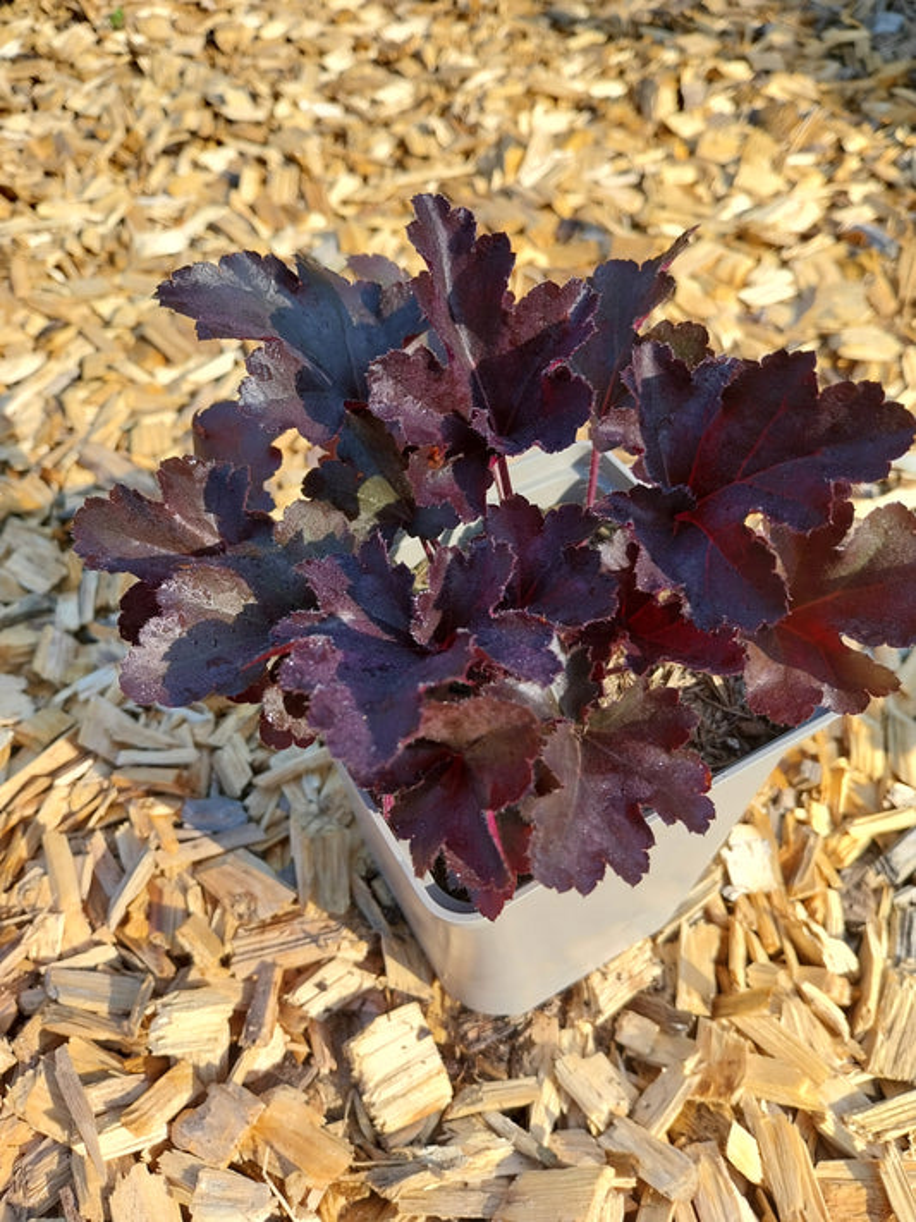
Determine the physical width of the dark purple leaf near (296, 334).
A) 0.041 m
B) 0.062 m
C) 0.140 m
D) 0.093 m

B) 0.062 m

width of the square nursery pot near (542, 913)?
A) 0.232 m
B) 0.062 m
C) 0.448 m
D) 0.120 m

D) 0.120 m

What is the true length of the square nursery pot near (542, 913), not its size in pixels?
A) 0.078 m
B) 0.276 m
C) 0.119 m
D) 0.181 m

D) 0.181 m

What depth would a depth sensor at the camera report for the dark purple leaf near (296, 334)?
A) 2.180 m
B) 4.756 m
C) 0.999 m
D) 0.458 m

D) 0.458 m

